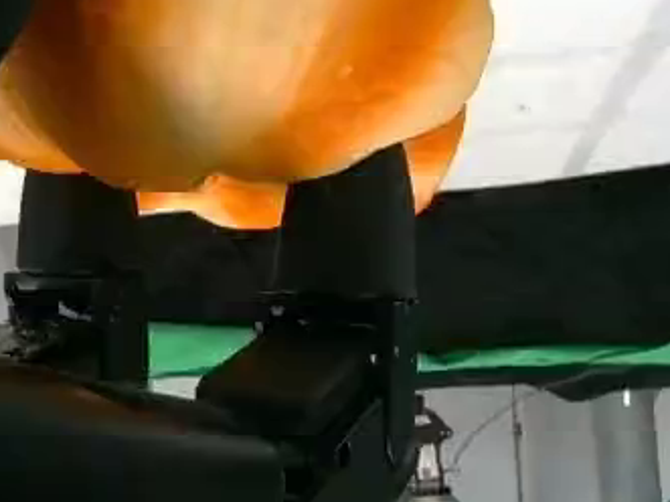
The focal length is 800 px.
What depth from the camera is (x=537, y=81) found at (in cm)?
30.1

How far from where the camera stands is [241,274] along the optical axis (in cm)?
79.1

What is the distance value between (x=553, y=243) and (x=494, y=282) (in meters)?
0.06

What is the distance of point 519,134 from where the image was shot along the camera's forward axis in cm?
37.3

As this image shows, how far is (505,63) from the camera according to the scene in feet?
0.92

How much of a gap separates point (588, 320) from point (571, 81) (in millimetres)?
491

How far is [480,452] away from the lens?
168.9cm

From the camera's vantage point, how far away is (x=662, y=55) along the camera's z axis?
280 millimetres

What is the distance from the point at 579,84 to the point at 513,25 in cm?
6.9

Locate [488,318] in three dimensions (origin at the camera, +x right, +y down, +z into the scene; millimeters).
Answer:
(145, 65, 768)

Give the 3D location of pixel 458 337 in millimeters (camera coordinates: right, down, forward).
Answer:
(118, 83, 777)

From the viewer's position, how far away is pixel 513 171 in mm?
442

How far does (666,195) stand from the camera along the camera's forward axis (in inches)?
28.72

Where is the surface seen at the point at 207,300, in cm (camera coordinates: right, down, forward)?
(-12.9, 5.0, 79.4)

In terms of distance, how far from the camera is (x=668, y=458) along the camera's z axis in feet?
5.06
